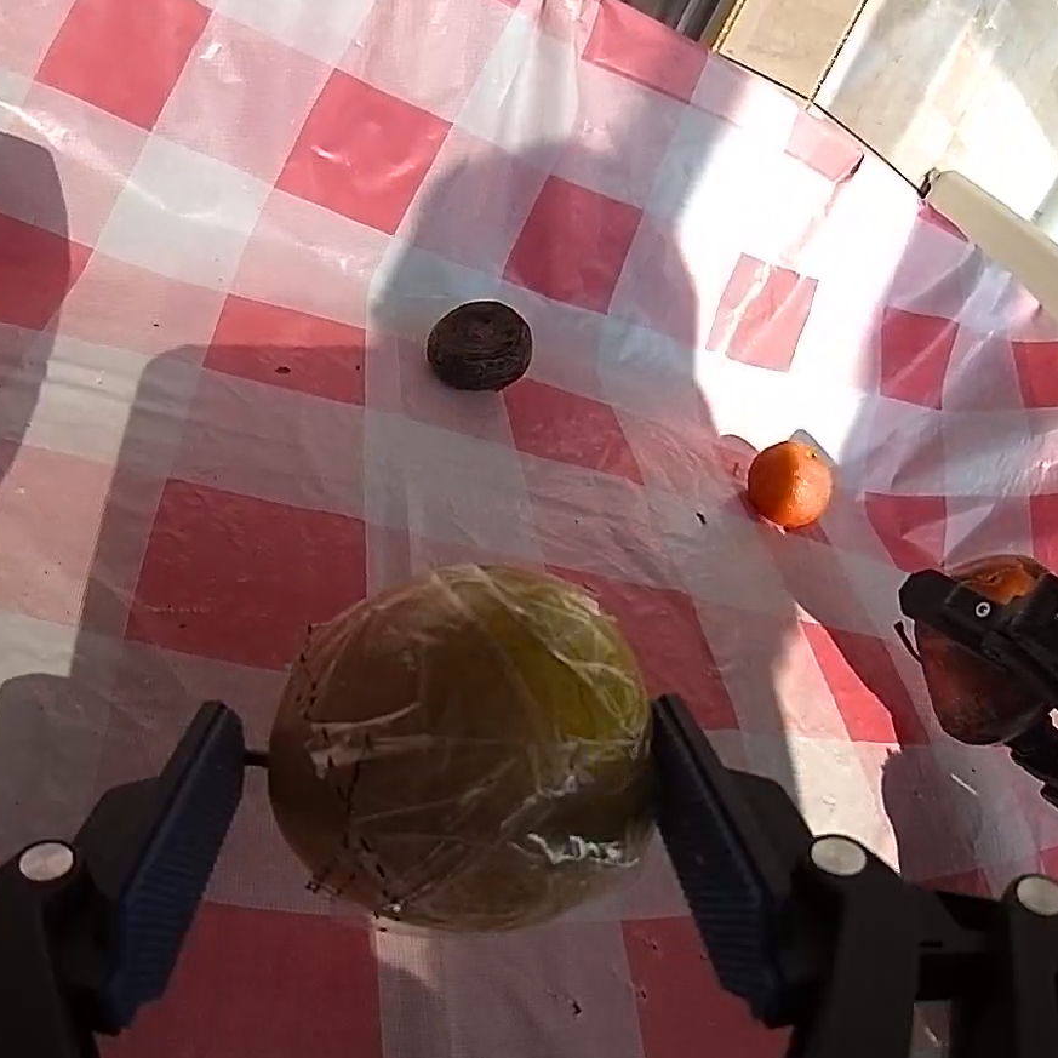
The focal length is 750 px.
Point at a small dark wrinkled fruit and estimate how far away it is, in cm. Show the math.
Pixel: (481, 347)
Edge pixels: (425, 346), (532, 346)
Apparent span = 532 - 425 = 107 px
Actual span ≈ 4.0 cm
Depth = focal length * actual span / apparent span = 750 * 4.0 / 107 = 28.0 cm
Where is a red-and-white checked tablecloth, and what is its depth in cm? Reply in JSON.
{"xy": [255, 577], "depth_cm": 17.8}
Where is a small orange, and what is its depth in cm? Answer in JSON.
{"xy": [789, 481], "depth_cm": 29.3}
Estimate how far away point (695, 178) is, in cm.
30.7
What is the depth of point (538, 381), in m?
0.31
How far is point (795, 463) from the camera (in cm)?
29.3
